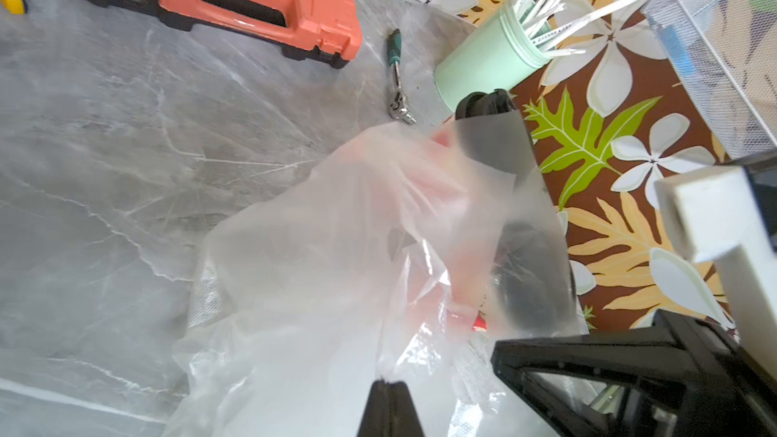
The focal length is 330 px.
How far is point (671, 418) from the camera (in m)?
0.13
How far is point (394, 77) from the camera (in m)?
0.49
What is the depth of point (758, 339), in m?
0.13
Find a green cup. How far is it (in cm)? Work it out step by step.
Pixel: (498, 58)
Opposite edges: (440, 93), (524, 33)
Size in pixels = √((524 - 440)² + (93 - 33)²) = 103 px
True size ≈ 15.0 cm
Distance = focal length · true size / size in pixels = 330 · 15.0 / 103 = 48.1 cm
